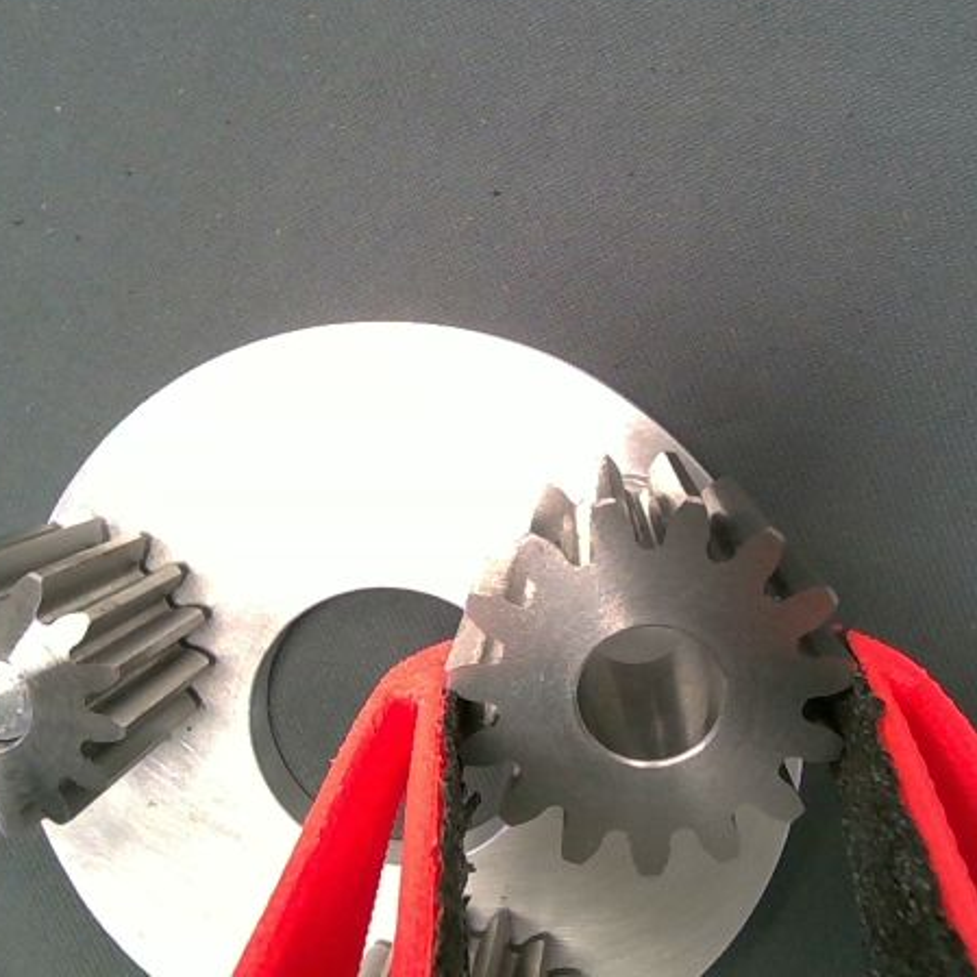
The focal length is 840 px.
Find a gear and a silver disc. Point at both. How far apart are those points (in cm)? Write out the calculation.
Gear: pixel (33, 662), depth ≈ 11.6 cm
Silver disc: pixel (325, 464), depth ≈ 13.7 cm
Difference in the image plane ≈ 4.5 cm
Depth difference = 13.7 − 11.6 = 2.1 cm
Straight-line distance = √(difference in the image plane² + depth difference²) = √(4.5² + 2.1²) = 5.0 cm
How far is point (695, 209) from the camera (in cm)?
13.6
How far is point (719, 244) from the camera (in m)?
0.136
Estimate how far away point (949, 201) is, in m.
0.133
